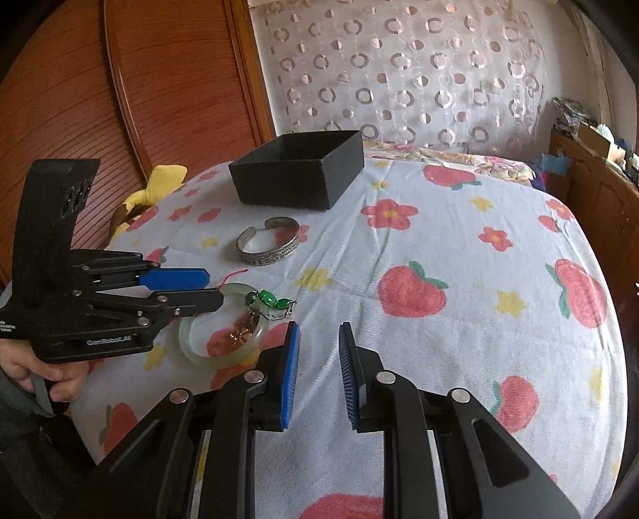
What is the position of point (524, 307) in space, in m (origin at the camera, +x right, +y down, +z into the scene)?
(0.148, 0.027, 0.129)

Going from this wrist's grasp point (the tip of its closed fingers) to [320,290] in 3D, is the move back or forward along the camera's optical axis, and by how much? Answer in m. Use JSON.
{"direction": "forward", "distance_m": 0.046}

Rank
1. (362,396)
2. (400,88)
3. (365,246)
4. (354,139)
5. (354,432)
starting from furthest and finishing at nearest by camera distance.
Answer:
(400,88) > (354,139) > (365,246) > (354,432) > (362,396)

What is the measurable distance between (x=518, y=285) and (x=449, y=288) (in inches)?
2.46

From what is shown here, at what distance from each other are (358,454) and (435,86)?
2.097 m

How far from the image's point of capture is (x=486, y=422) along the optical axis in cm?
5.1

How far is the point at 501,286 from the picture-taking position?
0.482ft

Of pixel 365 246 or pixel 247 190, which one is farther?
pixel 247 190

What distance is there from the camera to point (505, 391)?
0.095 m

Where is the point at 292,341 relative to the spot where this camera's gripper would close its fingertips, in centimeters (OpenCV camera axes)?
(-1.2, -0.5, -2.7)

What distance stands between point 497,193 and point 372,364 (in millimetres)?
290

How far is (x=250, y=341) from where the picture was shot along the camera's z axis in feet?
0.483

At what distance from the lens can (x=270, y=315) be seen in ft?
0.535

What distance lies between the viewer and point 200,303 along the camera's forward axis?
15.7 cm

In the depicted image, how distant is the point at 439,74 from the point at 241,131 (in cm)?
149.0

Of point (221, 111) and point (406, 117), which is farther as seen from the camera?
point (406, 117)

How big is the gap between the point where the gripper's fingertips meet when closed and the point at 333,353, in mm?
17

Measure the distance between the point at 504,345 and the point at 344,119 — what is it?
2.170 m

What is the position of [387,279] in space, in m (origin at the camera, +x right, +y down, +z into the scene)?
(0.050, 0.007, 0.172)

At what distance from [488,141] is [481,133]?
81 mm

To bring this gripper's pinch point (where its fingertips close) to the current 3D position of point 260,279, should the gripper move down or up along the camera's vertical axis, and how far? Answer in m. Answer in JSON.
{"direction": "up", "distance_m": 0.028}

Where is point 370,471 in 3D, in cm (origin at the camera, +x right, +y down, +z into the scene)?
(2.4, 9.5, 8.5)

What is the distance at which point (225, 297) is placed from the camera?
0.604ft

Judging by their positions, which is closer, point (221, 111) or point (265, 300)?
point (265, 300)

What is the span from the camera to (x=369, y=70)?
1.427 metres

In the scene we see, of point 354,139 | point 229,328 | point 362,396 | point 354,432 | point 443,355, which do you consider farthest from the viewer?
point 354,139

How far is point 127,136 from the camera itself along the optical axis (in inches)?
23.70
